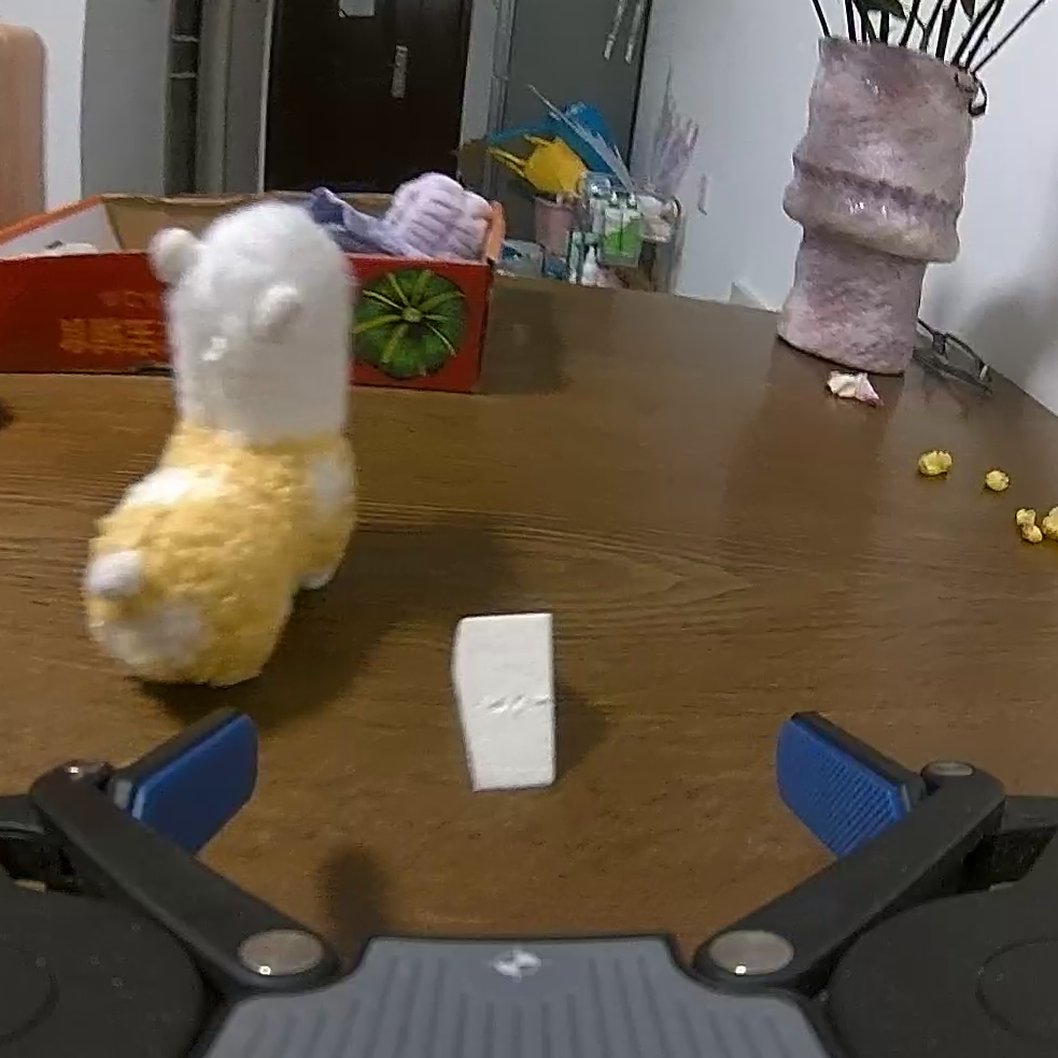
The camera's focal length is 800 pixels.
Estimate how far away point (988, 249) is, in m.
0.66
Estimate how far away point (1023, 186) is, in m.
0.59
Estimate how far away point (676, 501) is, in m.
0.34
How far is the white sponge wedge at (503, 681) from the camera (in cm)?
20.6
